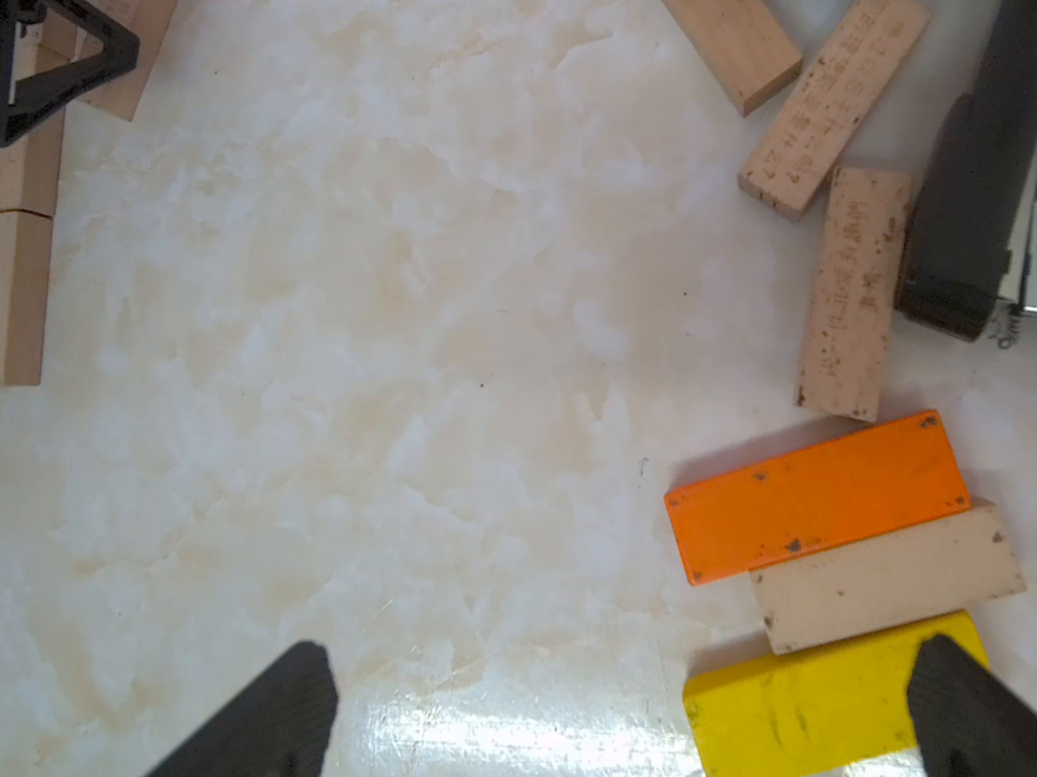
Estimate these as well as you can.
Q1. Which way should someone move the orange block located at (x=812, y=496) so it appears centred left-to-right in the photo, with the camera unchanged?
A1. left

Q2. Relative to where the yellow block located at (x=801, y=709) is in the frame, is the pale block located at (x=890, y=582) up or down?
A2. up

Q3. Moving the orange block located at (x=812, y=496) toward the yellow block located at (x=801, y=709): up or down, as seen in the picture?
A3. down

Q4. Without touching the camera, which way should the yellow block located at (x=801, y=709) be moved sideways so that it's centred horizontally in the frame?
A4. left

Q5. what sideways direction should the pale block located at (x=890, y=582) move in to be centred in the image horizontally?
A5. left

